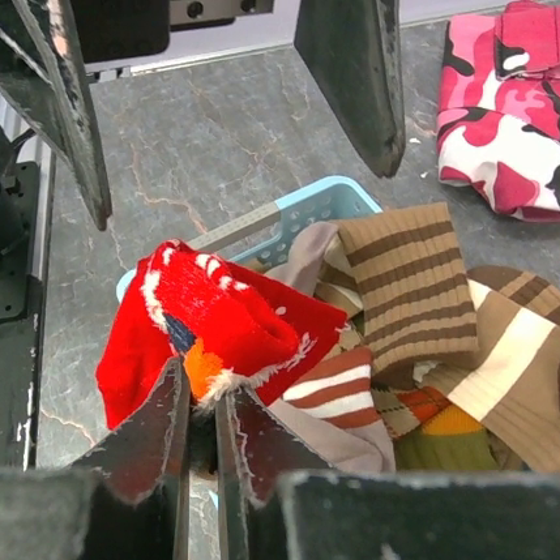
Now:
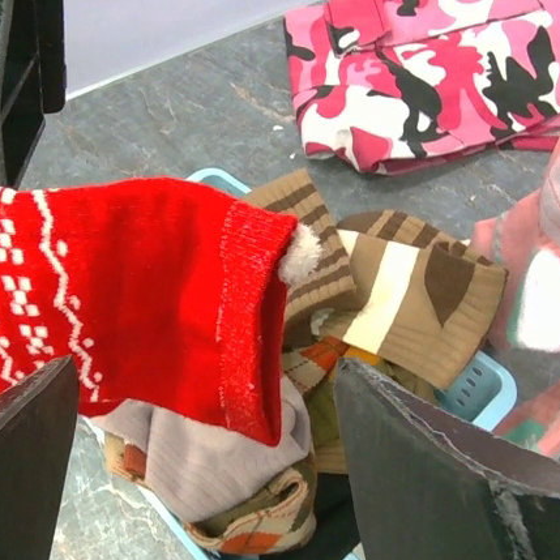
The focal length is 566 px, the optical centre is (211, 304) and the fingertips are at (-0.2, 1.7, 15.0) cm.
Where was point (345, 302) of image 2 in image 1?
[460, 359]
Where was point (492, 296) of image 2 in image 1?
out of view
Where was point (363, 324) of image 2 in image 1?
[473, 386]
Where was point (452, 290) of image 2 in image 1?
out of view
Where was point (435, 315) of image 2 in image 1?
[557, 401]
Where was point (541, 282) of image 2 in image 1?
out of view
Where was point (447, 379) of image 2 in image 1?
[552, 470]
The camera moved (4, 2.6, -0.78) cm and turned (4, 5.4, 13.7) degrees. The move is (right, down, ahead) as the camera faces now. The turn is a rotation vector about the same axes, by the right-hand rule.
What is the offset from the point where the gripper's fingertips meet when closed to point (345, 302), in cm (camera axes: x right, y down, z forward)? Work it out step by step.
Same point in image 1: (460, 359)
Lens distortion: small
Corrected for the turn = (460, 359) rotated by (-4, -5.4, -13.7) degrees = (411, 343)
Disparity in x = 411 - 345 = 66 px
Pixels from centre = 411 - 211 = 200 px
Depth = (focal length * move right - pixels from centre * move ahead) / disparity = (566 * 4 - 200 * (-0.78)) / 66 = (2264 - (-156)) / 66 = 2420 / 66 = 36.7 cm
Right of the camera = (x - centre x) * depth / focal length = (345 - 211) * 36.7 / 566 = 8.7 cm
Down from the camera = (y - centre y) * depth / focal length = (302 - 304) * 36.7 / 566 = -0.1 cm
Offset = (right, down, depth) - fingertips = (8.7, -0.1, 36.7) - (-0.2, 1.7, 15.0) = (8.9, -1.8, 21.7) cm
Between the fingers? no
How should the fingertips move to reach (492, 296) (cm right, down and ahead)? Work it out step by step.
Same point in image 1: out of view, so can't triangulate
Depth ≈ 30.6 cm
Right of the camera = (x - centre x) * depth / focal length = (492 - 211) * 30.6 / 566 = 15.2 cm
Down from the camera = (y - centre y) * depth / focal length = (296 - 304) * 30.6 / 566 = -0.4 cm
Offset = (right, down, depth) - fingertips = (15.2, -0.4, 30.6) - (-0.2, 1.7, 15.0) = (15.4, -2.1, 15.6) cm
Between the fingers? no
